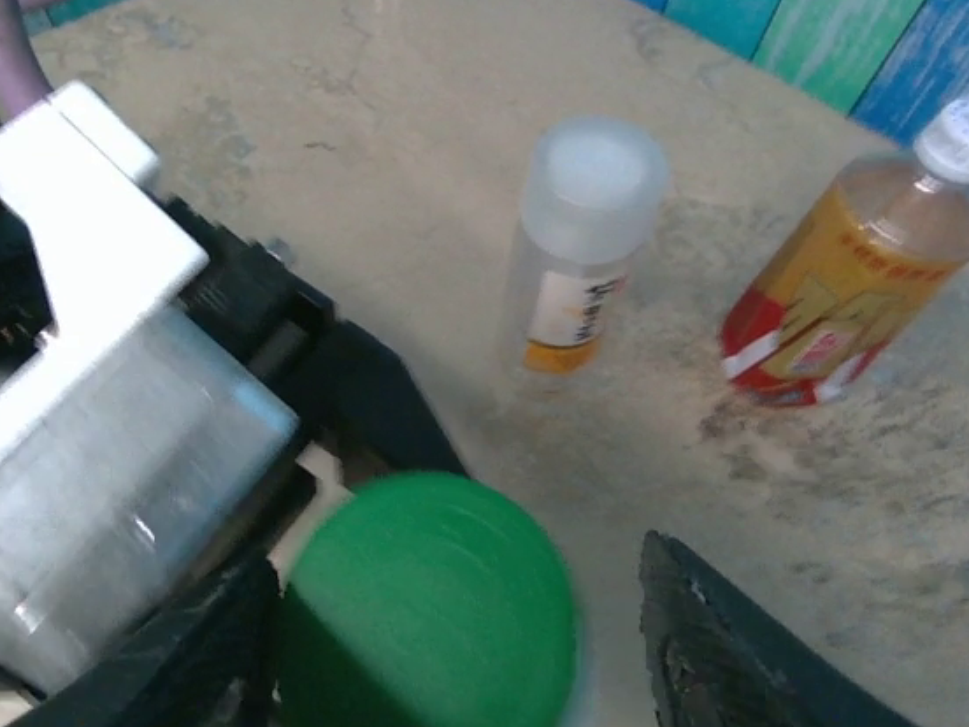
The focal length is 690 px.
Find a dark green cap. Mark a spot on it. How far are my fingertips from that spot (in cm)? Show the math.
Where the fingertips would meet: at (460, 576), depth ≈ 9.6 cm
Dark green cap: at (432, 627), depth ≈ 8.2 cm
Ahead = object depth - fingertip depth = 8.2 - 9.6 = -1.4 cm
Right of the fingertips ≈ -0.3 cm
Down from the fingertips ≈ 0.1 cm
Straight-line distance = √(ahead² + right² + down²) = √((-1.4)² + (-0.3)² + 0.1²) = 1.4 cm
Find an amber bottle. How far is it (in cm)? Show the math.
Pixel: (845, 278)
Edges: (821, 194), (930, 300)
Apparent span = √((930 - 821)² + (300 - 194)²) = 152 px
True span ≈ 6.7 cm
Depth = focal length · true span / apparent span = 690 · 6.7 / 152 = 30.4 cm
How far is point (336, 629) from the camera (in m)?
0.082
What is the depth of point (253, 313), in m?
0.098
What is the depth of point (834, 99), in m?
0.566
